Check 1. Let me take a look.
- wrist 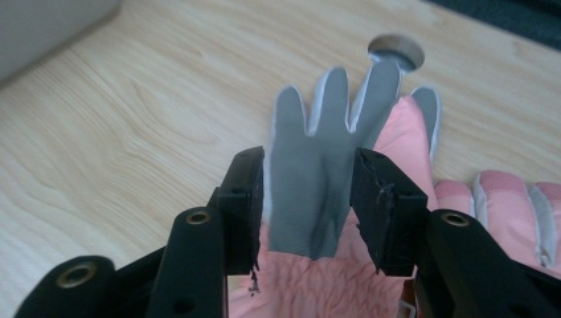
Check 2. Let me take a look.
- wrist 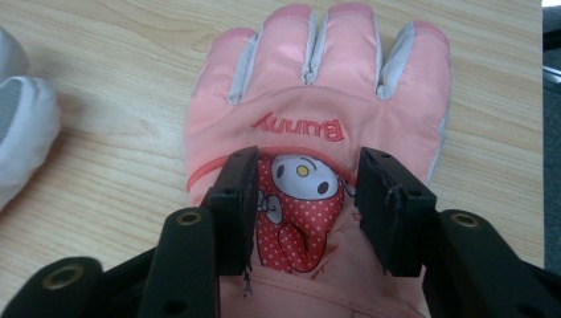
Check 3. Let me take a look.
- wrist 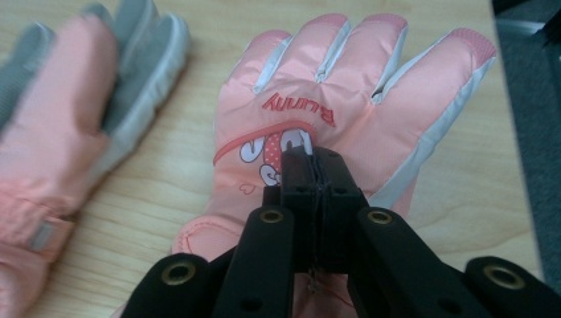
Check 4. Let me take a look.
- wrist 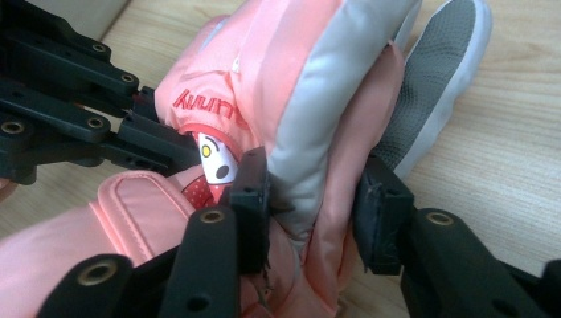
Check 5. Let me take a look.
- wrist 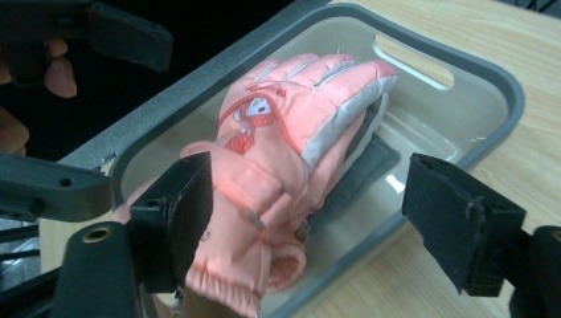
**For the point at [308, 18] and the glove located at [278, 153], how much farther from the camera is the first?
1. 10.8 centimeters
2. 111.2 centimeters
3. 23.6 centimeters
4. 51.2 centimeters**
1

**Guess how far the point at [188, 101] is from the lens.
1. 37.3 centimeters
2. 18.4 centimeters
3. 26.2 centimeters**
3

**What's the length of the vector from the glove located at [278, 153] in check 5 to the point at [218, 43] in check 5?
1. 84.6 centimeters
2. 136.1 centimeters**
2

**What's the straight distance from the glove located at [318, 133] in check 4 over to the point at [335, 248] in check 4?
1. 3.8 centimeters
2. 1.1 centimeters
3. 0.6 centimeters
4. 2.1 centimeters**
1

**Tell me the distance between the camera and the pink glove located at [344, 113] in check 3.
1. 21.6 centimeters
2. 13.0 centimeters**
2

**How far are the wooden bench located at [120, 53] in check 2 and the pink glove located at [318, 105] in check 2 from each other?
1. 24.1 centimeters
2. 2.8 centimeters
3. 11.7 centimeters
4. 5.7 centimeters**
3

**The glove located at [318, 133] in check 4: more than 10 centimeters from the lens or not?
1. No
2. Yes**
1

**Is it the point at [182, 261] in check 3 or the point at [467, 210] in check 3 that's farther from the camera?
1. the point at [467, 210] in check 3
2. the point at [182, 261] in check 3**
1

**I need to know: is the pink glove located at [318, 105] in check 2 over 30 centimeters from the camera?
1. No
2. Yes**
1

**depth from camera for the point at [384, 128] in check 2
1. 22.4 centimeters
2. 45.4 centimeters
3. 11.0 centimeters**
3

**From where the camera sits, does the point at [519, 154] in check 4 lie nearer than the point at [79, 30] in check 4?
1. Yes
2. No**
1

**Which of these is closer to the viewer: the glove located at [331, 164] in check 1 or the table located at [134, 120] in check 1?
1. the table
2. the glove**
2

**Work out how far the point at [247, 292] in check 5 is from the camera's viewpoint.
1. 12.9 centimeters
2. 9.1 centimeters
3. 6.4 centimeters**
1

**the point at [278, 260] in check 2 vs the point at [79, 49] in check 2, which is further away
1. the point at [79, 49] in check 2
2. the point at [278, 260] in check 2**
1

